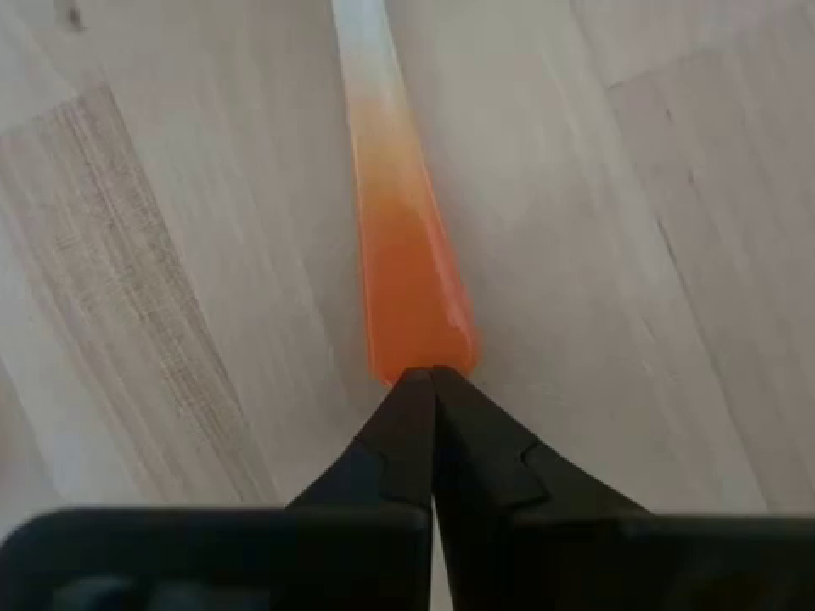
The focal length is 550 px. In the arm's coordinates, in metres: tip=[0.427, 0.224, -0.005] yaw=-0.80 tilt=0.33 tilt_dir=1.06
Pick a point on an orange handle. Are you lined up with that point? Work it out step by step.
Orange handle: pixel (421, 336)
Going straight down, the gripper lands at: (430, 398)
Offset right in the image ≈ -0.002 m
Offset up in the image ≈ 0.013 m
Image right, in the arm's axes = (cos(yaw), sin(yaw)) = (cos(-0.80), sin(-0.80)) = (0.697, -0.717)
Image up, in the arm's axes = (-sin(yaw), cos(yaw)) = (0.717, 0.697)
Move = offset right × image right + offset up × image up = -0.002 × (0.697, -0.717) + 0.013 × (0.717, 0.697) = (0.008, 0.010) m
Target = tip + move = (0.427, 0.224) + (0.008, 0.010) = (0.435, 0.234) m
Distance to move = √(0.008² + 0.010²) = 0.013 m
Lined up (within 0.02 m)? 0.013 < 0.02, so yes
